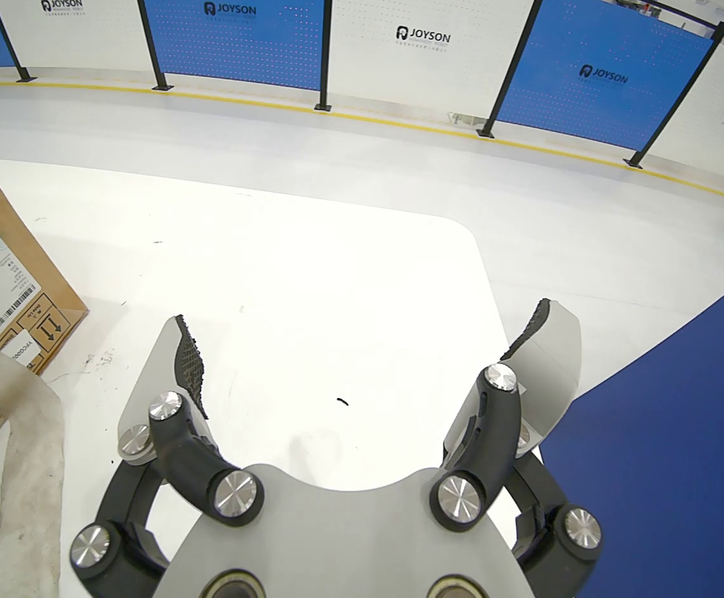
depth to the spot at pixel (x=112, y=214)	0.40 m
camera-to-spot at pixel (x=348, y=460) distance	0.25 m
the spot at pixel (x=258, y=142) rearward offset from the spot at pixel (x=209, y=239)	1.61 m
